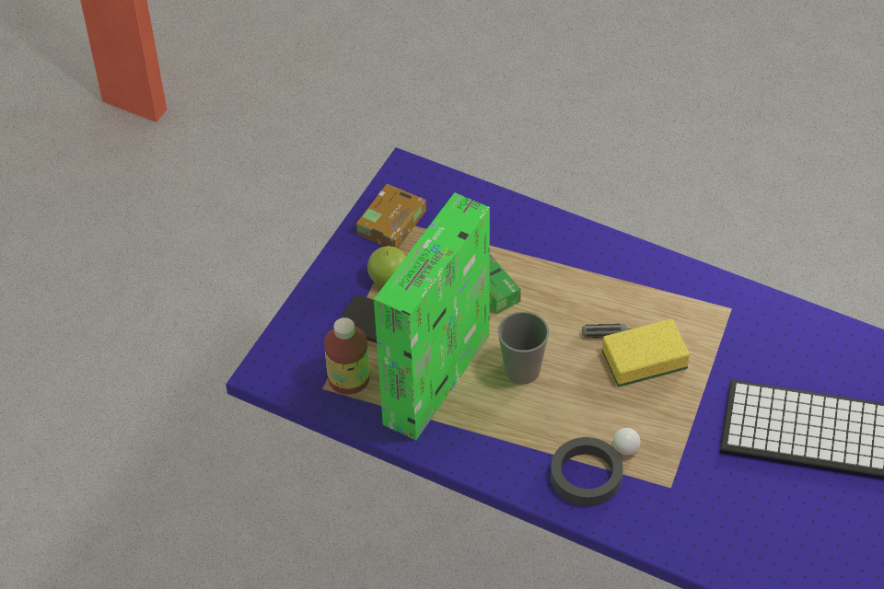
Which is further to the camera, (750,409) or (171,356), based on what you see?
(171,356)

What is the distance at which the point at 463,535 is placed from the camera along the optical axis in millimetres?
3804

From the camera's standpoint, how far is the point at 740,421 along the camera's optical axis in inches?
116.63

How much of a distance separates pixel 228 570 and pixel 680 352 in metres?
1.150

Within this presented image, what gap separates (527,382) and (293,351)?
0.363m

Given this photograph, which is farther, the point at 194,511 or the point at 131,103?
the point at 131,103

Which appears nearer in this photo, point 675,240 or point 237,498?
point 237,498

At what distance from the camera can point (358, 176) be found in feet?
14.355

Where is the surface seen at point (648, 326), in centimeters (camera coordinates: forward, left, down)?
(304.9, -31.4, 4.8)

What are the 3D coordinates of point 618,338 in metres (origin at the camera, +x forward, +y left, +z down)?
(3.036, -0.267, 0.066)

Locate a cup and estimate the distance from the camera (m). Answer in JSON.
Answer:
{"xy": [523, 345], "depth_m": 3.043}

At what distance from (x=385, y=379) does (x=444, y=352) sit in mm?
100

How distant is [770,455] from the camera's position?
2.928 m

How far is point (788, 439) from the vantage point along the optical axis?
294.0 cm

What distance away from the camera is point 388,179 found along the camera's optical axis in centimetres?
329.5

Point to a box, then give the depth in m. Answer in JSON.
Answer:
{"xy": [434, 315], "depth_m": 2.823}

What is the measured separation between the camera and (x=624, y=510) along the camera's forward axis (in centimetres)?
289.0

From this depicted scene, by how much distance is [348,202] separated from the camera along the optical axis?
4330 millimetres

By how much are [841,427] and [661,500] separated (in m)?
0.293
